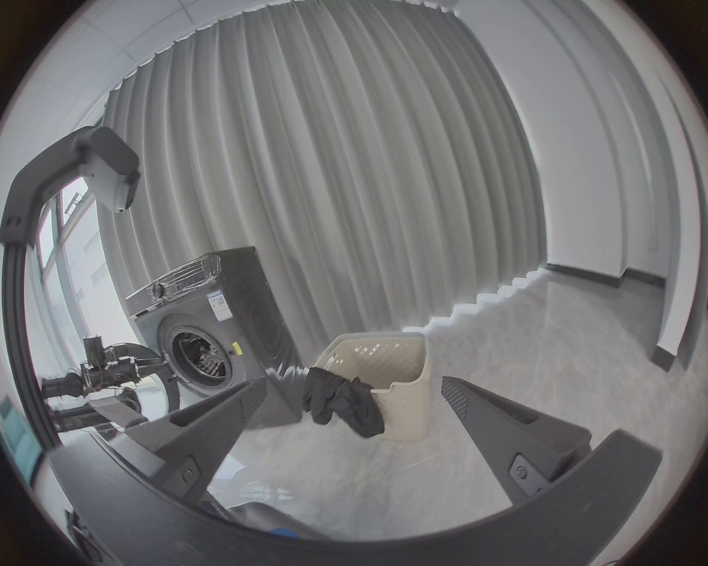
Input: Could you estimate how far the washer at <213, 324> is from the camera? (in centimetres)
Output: Roughly 59.6 centimetres.
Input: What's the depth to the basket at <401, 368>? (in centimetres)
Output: Roughly 73.9 centimetres.
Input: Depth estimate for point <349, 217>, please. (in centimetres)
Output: Roughly 101.6 centimetres.
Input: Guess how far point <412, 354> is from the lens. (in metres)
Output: Roughly 0.692 metres.
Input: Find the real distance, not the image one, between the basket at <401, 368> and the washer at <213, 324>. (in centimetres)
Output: Roughly 75.2 centimetres.
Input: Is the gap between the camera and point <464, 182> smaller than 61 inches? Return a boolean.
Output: True
